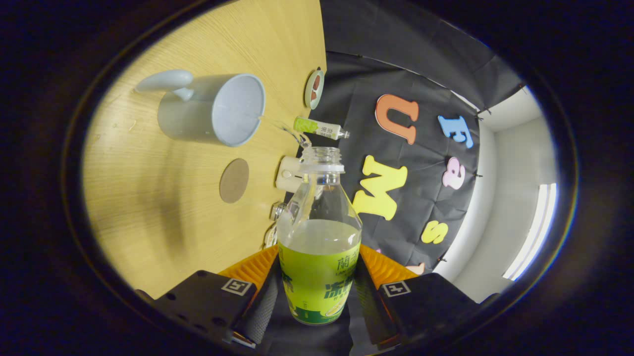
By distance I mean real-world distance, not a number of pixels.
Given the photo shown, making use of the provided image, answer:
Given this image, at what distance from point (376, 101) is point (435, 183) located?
2.301 ft

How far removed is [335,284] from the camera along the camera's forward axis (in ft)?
0.287

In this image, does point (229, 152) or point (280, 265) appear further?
point (229, 152)

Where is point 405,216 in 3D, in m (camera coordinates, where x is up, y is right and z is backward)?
(-0.257, 0.526, -0.880)

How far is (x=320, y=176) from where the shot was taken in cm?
10.3

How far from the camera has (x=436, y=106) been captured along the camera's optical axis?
759 mm

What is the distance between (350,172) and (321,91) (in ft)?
1.769

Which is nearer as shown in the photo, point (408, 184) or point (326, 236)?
point (326, 236)

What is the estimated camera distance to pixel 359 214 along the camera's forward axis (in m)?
0.875

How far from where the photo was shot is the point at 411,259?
0.913 meters

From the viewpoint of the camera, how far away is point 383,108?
2.578ft

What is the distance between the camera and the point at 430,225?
0.884 meters

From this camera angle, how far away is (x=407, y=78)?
0.721 metres

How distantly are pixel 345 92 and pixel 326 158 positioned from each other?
886 mm

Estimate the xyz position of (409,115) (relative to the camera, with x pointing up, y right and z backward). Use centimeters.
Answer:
(45.9, 53.8, -79.0)

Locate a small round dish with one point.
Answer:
(314, 89)

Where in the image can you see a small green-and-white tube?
[319,127]

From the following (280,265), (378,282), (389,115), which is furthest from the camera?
(389,115)

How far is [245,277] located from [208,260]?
37.4cm
